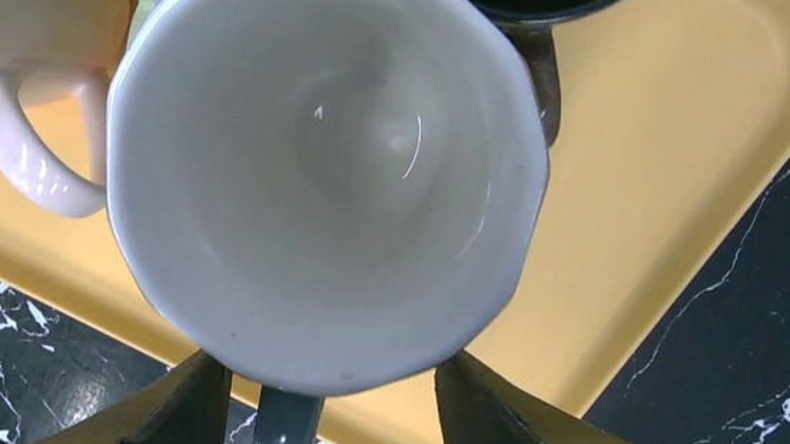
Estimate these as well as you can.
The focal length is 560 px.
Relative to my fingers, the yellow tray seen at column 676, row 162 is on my right.
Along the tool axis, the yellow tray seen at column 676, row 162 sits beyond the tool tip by 7.8 cm.
